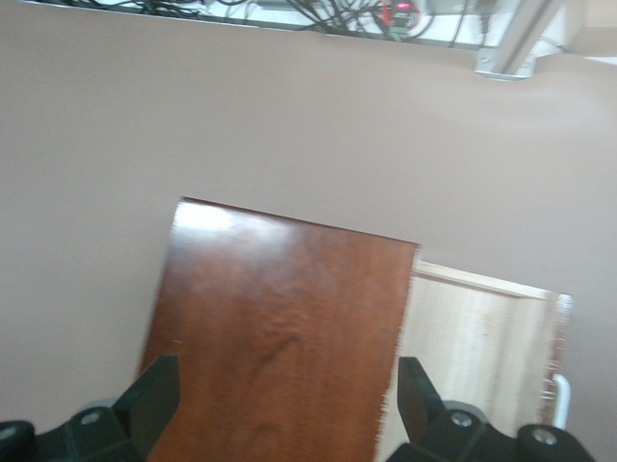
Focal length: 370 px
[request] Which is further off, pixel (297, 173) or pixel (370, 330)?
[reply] Pixel (297, 173).
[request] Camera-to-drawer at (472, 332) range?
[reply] 421 mm.
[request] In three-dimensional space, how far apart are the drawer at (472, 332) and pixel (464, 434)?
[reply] 357 mm.
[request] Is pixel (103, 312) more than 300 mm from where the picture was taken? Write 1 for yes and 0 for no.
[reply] 1
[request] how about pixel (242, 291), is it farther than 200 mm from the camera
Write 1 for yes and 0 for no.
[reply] 1
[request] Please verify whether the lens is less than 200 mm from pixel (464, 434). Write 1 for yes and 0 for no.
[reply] 1
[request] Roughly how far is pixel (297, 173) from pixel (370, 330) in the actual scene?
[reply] 328 mm.
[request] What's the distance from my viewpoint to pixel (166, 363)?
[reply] 143 mm.
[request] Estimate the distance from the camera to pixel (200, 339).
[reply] 383 mm.
